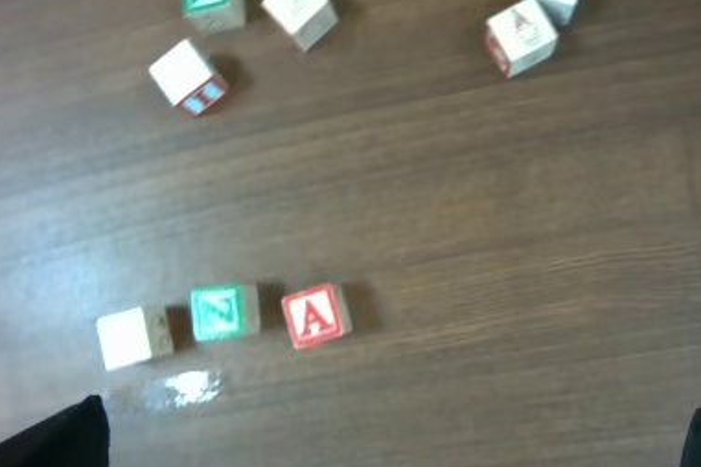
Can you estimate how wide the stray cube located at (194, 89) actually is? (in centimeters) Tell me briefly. The physical width of the stray cube located at (194, 89) comes out to 3.1 cm.
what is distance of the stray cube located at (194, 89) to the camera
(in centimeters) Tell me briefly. The stray cube located at (194, 89) appears at a camera distance of 35.9 cm.
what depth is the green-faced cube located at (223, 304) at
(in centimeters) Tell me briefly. Looking through the camera, the green-faced cube located at (223, 304) is about 34.1 cm away.
